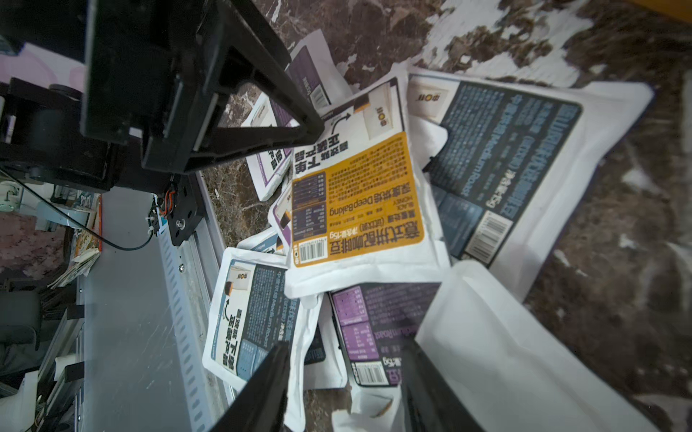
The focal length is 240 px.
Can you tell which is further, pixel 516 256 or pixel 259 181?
pixel 259 181

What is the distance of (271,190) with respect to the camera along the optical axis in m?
0.218

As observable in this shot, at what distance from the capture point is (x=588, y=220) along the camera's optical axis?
0.339ft

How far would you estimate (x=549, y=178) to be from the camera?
109mm

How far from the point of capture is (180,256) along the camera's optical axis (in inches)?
11.95

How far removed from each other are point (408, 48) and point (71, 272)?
781mm

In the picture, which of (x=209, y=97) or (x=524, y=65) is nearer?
(x=209, y=97)

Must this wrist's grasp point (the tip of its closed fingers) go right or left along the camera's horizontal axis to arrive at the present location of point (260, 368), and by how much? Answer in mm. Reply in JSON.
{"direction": "left", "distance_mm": 28}

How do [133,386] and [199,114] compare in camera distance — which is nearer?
[199,114]

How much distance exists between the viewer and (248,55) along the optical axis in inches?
4.18

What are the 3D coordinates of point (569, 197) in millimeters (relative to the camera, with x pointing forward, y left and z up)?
(106, -99, 8)

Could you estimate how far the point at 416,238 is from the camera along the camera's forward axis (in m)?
0.112

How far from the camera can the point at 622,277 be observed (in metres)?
0.096

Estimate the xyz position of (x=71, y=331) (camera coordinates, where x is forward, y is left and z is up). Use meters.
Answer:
(0.543, 0.611, -0.241)

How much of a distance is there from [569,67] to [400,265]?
0.388ft

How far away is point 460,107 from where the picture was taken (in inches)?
5.36

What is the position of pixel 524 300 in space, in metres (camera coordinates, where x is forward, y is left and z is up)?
(0.112, -0.084, -0.036)

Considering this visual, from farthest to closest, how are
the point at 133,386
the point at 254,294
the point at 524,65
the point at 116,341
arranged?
1. the point at 116,341
2. the point at 133,386
3. the point at 254,294
4. the point at 524,65

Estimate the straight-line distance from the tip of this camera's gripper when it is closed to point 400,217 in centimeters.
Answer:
6.2

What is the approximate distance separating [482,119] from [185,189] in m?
0.333

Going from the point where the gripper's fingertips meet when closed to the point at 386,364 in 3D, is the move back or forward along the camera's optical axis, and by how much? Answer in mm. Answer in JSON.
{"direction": "forward", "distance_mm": 41}

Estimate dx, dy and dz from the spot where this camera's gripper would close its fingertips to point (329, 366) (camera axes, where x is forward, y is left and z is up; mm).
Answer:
(61, 10, -40)

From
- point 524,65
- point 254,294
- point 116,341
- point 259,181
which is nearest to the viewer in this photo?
point 524,65

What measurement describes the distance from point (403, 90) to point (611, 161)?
0.327ft

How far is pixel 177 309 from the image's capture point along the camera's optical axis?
0.971 ft

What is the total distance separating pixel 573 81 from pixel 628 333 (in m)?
0.103

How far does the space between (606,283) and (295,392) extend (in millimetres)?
164
